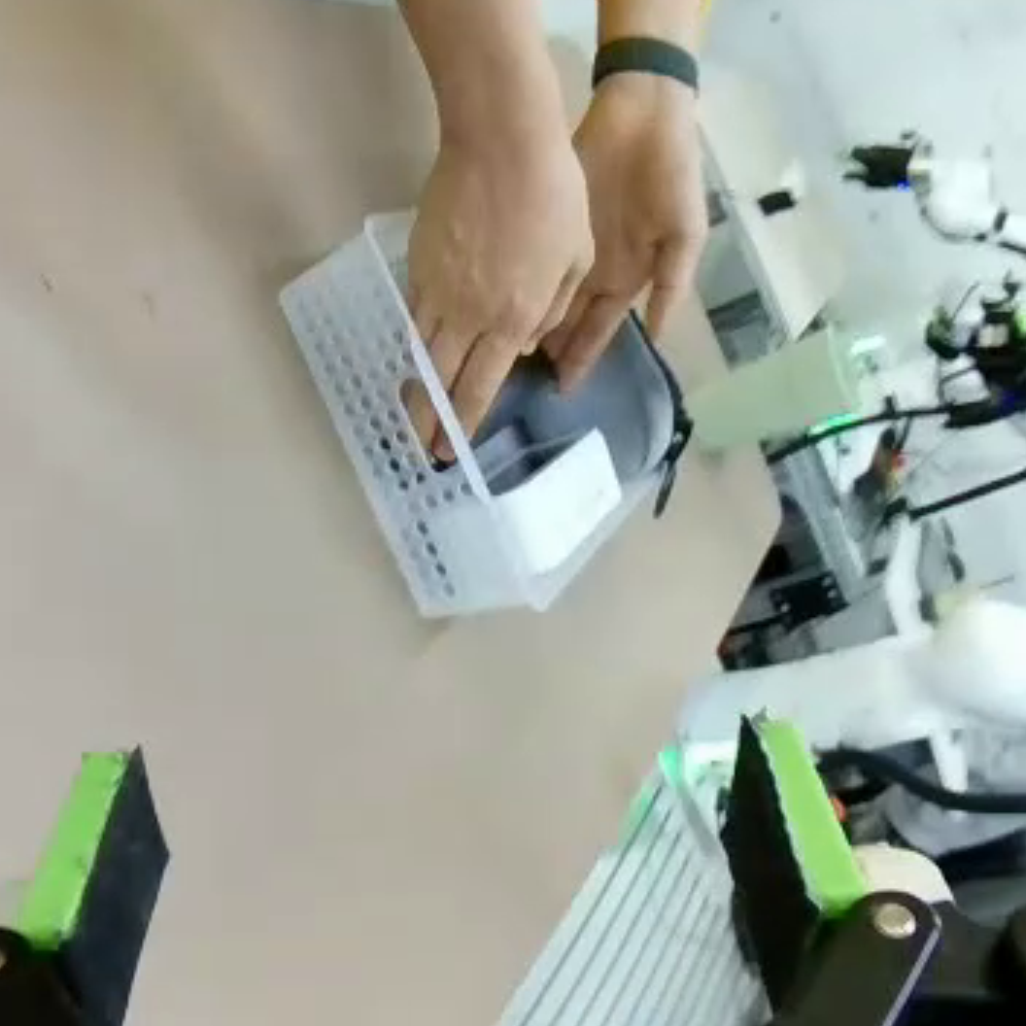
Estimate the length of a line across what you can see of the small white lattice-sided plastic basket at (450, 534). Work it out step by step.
Physical size ≈ 21.3 cm
Opposite edges: (294, 279), (567, 579)
Apparent size = √((567 − 294)² + (579 − 279)²) = 406 px
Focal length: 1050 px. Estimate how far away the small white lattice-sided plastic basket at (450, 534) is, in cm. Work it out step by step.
Distance from the camera = focal length × physical size ÷ apparent size = 1050 × 21.3 ÷ 406 = 55.1 cm
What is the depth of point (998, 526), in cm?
309.6
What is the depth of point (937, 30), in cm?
266.5
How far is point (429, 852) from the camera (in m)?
0.514
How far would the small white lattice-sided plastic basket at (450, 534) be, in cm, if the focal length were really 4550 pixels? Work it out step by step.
Distance from the camera = focal length × physical size ÷ apparent size = 4550 × 21.3 ÷ 406 = 238.7 cm
